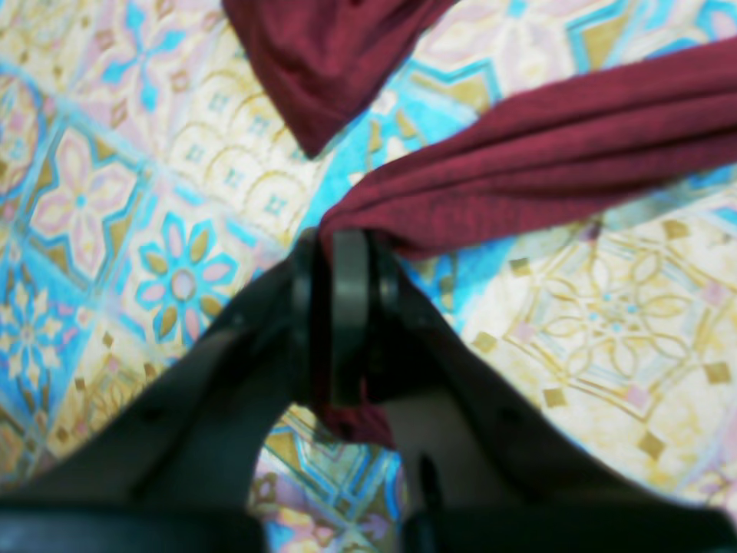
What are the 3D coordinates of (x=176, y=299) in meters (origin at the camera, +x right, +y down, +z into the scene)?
(-0.100, 0.012, 0.211)

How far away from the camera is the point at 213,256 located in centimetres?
20.7

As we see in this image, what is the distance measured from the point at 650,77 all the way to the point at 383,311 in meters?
0.125

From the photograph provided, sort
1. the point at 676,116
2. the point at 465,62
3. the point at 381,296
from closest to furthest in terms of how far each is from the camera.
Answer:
1. the point at 381,296
2. the point at 676,116
3. the point at 465,62

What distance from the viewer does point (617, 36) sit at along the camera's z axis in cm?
16.4

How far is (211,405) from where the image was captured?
0.063m

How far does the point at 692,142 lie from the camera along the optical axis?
141 mm

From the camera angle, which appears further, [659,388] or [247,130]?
[247,130]

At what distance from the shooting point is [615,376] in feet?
0.512

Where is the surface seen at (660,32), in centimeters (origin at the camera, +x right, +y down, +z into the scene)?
(10.7, -9.0, 16.0)

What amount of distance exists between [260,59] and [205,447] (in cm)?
19.3

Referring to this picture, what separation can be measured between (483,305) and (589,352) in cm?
4.1

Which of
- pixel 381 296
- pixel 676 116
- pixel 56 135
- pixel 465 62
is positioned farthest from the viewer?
pixel 56 135

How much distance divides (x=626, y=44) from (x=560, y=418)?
0.142 metres

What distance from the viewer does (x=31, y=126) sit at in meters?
0.245

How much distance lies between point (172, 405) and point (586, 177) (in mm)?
148

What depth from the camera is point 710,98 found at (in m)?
0.135

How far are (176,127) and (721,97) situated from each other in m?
0.228

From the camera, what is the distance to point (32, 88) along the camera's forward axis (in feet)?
0.811

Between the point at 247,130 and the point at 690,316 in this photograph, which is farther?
the point at 247,130

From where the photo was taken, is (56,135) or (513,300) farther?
(56,135)

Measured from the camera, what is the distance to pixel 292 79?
0.193 m

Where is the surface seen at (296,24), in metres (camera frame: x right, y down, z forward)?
(-0.033, -0.115, 0.189)
